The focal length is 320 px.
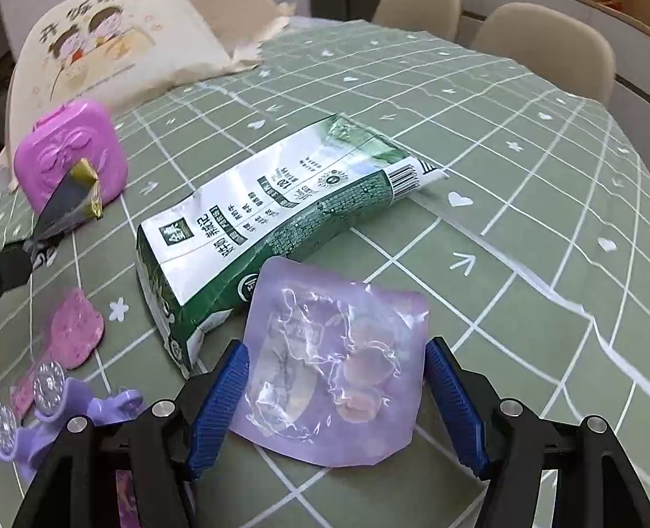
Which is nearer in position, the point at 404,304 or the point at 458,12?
the point at 404,304

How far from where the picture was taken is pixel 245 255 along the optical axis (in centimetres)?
12.5

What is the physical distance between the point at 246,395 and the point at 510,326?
113mm

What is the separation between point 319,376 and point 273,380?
0.02 meters

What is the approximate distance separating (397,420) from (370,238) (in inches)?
3.57

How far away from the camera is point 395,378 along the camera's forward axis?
0.10 metres

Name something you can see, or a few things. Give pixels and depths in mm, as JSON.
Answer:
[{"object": "crinkled purple pouch", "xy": [336, 371], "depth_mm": 107}]

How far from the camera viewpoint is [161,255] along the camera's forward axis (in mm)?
126

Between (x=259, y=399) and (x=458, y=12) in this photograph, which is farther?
(x=458, y=12)

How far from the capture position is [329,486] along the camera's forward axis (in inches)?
3.64

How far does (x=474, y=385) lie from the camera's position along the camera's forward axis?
82mm

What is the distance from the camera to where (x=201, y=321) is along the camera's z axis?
114 millimetres

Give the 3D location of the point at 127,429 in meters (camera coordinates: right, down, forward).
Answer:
(-0.055, 0.045, 0.067)

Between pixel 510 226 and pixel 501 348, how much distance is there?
3.03 inches

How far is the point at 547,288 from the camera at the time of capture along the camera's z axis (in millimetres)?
132

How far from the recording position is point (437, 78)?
0.30 m

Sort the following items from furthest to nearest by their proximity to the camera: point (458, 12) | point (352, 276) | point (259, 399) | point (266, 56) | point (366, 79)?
point (458, 12), point (266, 56), point (366, 79), point (352, 276), point (259, 399)

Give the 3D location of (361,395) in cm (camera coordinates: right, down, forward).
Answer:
(1.2, 4.5, 10.3)
